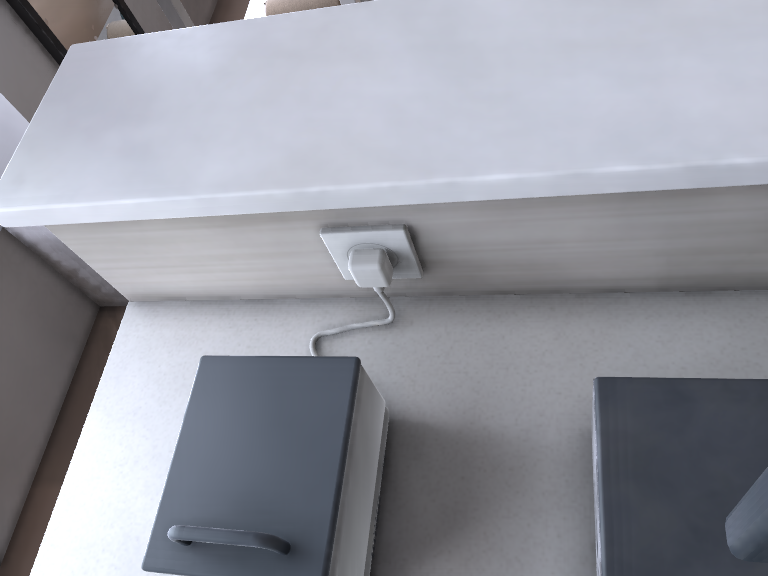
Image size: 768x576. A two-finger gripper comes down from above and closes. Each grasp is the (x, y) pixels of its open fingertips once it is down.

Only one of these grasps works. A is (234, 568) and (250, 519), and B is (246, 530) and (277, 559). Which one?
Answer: A

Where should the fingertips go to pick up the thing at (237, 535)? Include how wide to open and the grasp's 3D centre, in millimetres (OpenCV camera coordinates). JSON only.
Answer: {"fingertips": [[228, 565], [238, 519]], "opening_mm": 32, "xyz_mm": [-111, 186, 485]}

